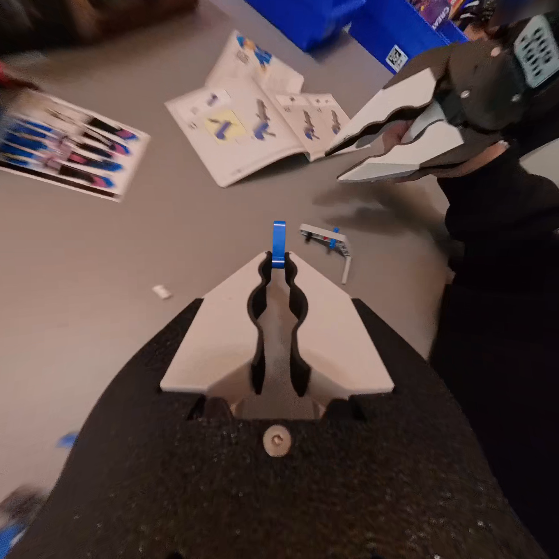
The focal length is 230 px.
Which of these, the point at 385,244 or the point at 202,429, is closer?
the point at 202,429

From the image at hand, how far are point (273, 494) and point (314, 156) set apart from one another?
0.31 metres

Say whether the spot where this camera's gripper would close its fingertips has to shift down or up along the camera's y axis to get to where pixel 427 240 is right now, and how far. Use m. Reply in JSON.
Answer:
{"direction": "up", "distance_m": 0.040}

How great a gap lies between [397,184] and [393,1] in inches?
17.47

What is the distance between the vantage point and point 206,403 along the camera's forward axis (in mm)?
61

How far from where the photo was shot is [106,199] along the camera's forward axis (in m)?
0.18

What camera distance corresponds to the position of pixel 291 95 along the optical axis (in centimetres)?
31.0

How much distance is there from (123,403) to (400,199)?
0.38m

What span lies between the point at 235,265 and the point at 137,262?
7.1cm

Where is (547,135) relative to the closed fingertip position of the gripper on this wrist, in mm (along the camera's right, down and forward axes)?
(795, -412, 543)

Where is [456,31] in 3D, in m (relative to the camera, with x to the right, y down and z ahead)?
(0.437, -0.613, 0.580)

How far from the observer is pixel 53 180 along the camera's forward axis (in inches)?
6.54

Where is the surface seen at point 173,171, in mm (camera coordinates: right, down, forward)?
(-94, -96, 207)

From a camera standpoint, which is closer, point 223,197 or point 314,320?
point 314,320

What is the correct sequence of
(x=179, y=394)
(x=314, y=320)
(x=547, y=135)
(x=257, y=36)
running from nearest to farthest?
(x=179, y=394)
(x=314, y=320)
(x=257, y=36)
(x=547, y=135)

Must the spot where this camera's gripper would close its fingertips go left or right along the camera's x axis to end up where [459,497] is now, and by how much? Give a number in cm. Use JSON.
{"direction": "right", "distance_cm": 3.3}

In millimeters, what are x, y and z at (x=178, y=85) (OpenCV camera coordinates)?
(-106, -205, 248)

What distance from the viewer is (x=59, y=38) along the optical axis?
19.8 cm

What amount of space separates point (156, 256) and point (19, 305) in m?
0.08

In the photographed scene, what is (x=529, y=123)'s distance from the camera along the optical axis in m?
0.68

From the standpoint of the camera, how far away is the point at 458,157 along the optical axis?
190mm

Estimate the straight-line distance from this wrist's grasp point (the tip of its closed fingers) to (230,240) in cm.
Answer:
7.0

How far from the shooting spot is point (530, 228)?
249mm

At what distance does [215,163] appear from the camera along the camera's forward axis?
0.736ft

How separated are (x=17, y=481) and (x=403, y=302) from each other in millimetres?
310

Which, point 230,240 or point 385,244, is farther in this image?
point 385,244

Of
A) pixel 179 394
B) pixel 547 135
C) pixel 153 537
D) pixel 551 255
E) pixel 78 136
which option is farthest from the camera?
pixel 547 135
